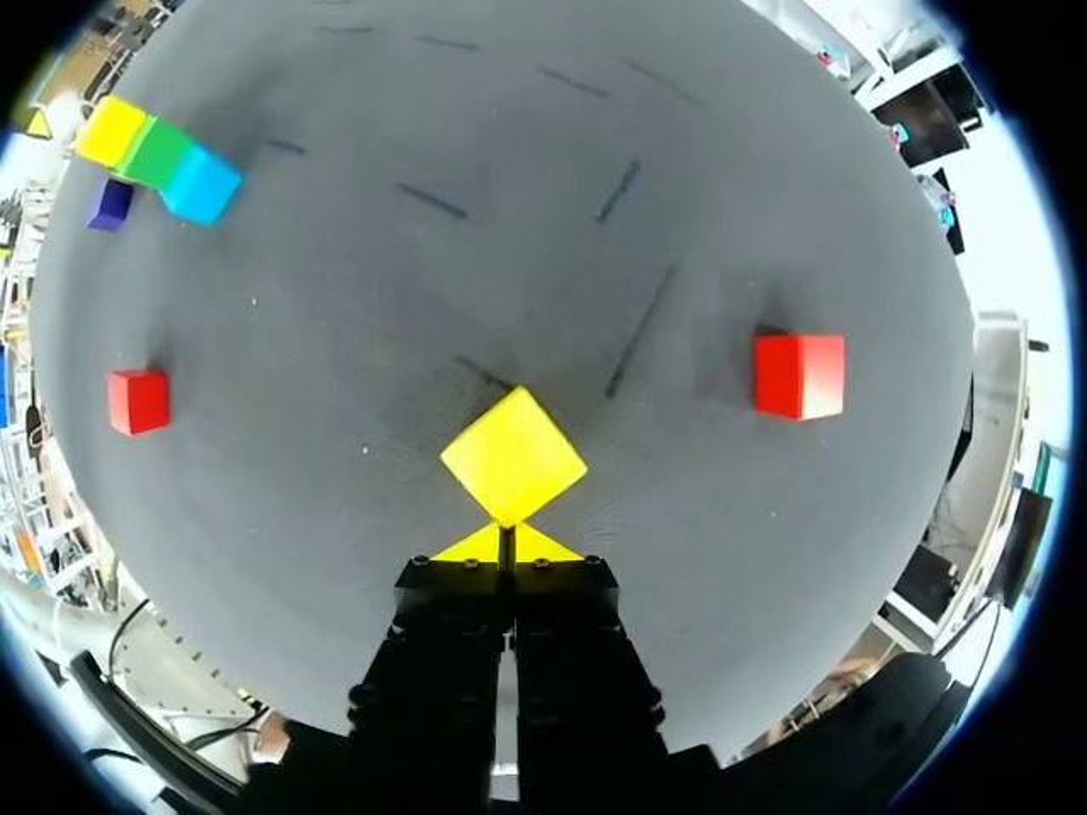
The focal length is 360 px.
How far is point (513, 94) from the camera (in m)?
0.111
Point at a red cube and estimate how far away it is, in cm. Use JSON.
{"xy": [799, 365], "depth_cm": 9.7}
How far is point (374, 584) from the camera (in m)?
0.135
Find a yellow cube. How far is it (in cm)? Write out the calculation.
Position in the image: (512, 459)
Edge pixels: (479, 418), (547, 502)
Size in pixels = sqrt((547 - 479)^2 + (502 - 418)^2) = 108 px
Physical size: about 3.1 cm
Distance from the camera = focal length * physical size / size in pixels = 360 * 3.1 / 108 = 10.3 cm
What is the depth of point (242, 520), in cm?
13.2
